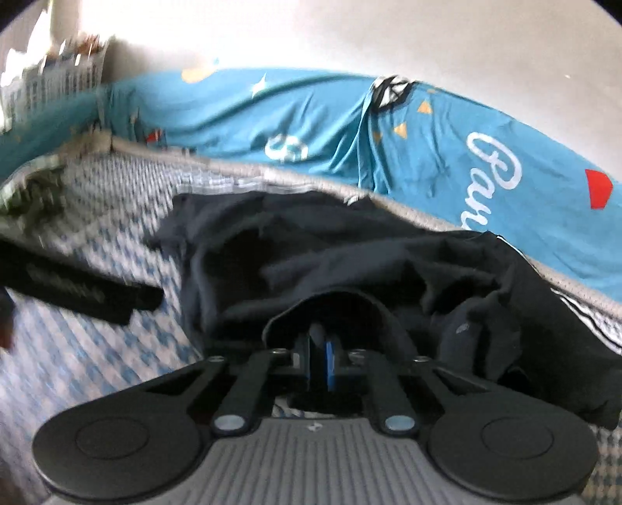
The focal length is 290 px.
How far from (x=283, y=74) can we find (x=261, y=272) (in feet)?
1.08

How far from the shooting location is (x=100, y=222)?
0.972 feet

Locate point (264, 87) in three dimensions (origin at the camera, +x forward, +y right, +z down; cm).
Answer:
(37.3, -7.5, -27.6)

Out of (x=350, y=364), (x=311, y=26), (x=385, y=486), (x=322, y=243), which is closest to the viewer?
(x=385, y=486)

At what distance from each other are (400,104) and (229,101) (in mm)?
268

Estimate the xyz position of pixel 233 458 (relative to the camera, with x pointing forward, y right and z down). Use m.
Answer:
(0.044, -0.015, 0.035)

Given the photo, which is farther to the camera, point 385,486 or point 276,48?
point 276,48

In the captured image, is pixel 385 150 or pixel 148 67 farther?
pixel 148 67

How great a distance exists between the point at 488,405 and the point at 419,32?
1.573 feet

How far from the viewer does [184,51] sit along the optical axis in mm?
459

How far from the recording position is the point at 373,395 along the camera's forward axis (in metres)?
0.07

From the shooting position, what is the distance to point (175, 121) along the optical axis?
454 millimetres

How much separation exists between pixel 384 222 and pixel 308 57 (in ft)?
1.09

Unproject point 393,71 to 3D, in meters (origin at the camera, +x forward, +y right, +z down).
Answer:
(0.357, 0.122, -0.304)

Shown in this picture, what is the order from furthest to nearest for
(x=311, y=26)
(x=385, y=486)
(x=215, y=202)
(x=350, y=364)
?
(x=311, y=26), (x=215, y=202), (x=350, y=364), (x=385, y=486)

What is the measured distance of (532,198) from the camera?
281 mm

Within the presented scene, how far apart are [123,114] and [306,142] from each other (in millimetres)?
492

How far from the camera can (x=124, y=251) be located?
26.9cm

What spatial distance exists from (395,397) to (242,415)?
3.7 centimetres

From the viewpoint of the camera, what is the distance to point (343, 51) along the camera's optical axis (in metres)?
0.37

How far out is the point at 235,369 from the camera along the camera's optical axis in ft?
0.27

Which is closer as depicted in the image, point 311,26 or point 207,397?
point 207,397

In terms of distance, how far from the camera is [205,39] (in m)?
0.43
